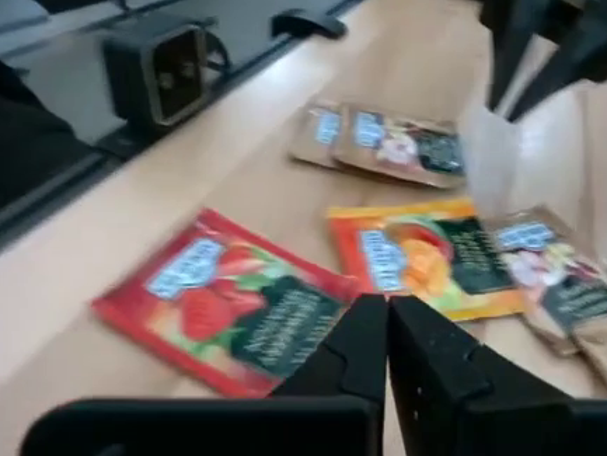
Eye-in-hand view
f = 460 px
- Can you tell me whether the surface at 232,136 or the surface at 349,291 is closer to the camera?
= surface at 349,291
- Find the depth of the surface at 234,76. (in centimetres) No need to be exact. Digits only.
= 31
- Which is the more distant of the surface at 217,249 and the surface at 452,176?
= surface at 452,176
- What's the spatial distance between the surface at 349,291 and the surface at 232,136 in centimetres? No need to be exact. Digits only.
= 12
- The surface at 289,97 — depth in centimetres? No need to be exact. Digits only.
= 30
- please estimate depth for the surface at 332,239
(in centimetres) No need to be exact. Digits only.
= 21
